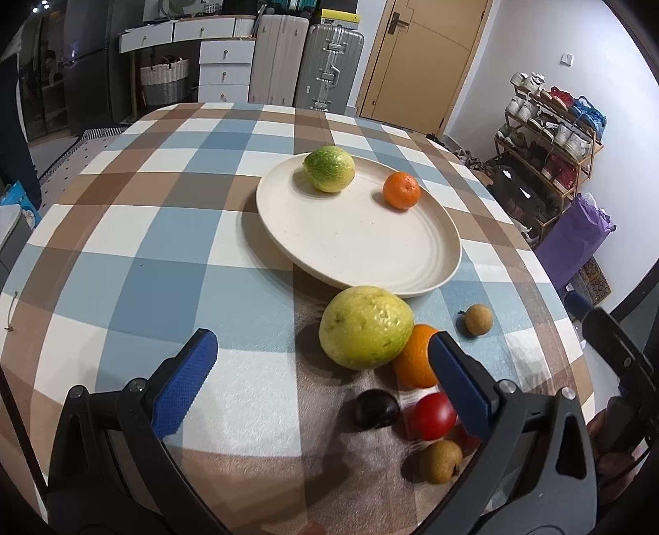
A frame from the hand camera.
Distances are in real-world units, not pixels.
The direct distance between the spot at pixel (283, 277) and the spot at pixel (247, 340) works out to 6 centimeters.
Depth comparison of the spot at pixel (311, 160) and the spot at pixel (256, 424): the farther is the spot at pixel (311, 160).
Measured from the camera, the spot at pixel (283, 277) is 18 centimeters away.
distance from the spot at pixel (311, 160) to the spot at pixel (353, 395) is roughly 20 centimeters
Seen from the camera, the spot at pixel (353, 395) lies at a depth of 14 centimeters.
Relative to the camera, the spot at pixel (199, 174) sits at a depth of 25 centimeters.
